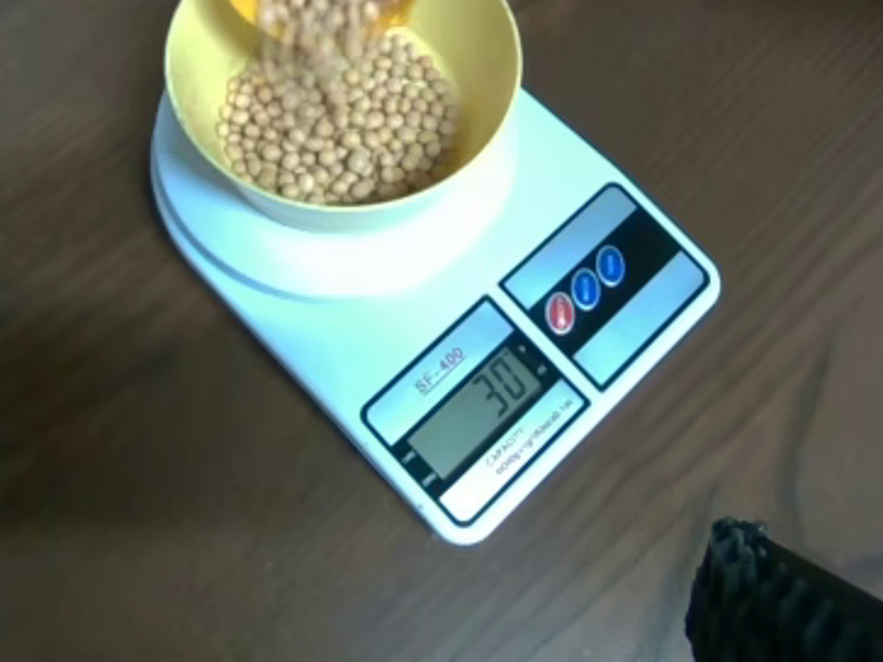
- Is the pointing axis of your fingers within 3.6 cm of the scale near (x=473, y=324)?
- nope
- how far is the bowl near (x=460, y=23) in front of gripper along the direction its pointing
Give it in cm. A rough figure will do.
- 23 cm
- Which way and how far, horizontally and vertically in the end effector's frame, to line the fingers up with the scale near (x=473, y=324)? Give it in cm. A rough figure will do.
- right by 5 cm / down by 6 cm
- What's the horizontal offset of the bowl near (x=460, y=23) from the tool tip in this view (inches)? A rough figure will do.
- right by 2 in
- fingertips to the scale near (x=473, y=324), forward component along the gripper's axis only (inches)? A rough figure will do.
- 7 in
